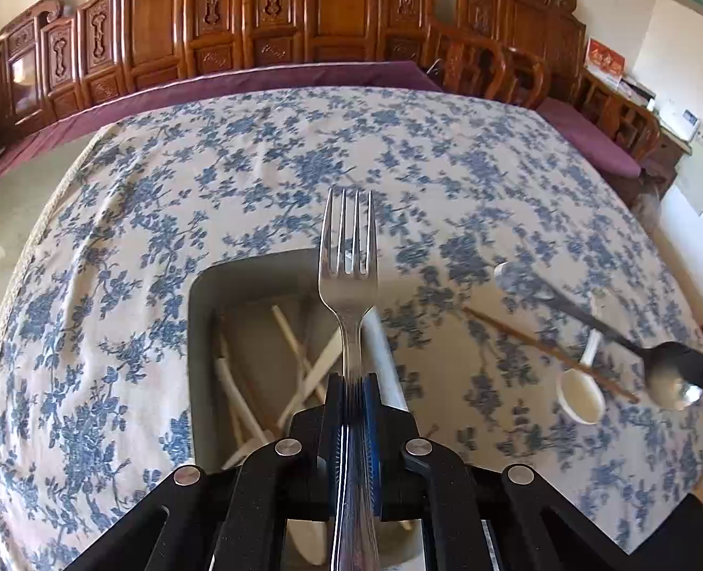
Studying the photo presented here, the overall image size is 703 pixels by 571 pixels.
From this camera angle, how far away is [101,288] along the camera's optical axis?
25.9 cm

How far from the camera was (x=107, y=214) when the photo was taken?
12.28 inches

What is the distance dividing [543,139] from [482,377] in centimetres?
55.3

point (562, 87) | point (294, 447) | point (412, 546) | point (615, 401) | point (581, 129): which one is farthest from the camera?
point (562, 87)

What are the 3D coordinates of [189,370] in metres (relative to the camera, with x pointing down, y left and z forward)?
(0.049, 0.096, 0.173)

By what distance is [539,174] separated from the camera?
0.439 m

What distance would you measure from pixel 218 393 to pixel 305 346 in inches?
2.91

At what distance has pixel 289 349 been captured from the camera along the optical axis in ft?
0.789

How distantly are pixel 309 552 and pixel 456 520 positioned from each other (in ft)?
0.503

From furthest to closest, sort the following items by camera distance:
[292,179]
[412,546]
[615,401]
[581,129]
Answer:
[581,129] > [292,179] > [615,401] > [412,546]

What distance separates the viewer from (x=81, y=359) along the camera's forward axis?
21.5 cm

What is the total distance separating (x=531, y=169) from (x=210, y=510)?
55.5 cm

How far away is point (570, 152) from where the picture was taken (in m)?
0.524

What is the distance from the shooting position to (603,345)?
0.265 metres

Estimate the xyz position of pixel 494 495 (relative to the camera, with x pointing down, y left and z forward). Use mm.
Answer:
(51, -35, 63)

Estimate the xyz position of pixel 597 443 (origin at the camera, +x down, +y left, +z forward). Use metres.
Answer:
(0.137, -0.218, 0.204)

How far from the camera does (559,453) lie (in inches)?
7.93

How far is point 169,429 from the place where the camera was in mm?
196

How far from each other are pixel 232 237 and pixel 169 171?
0.177m

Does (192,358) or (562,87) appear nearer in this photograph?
(192,358)

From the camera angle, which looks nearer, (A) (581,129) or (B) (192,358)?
(B) (192,358)

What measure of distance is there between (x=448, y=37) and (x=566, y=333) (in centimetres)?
103.5

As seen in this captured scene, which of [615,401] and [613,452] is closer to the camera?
[613,452]
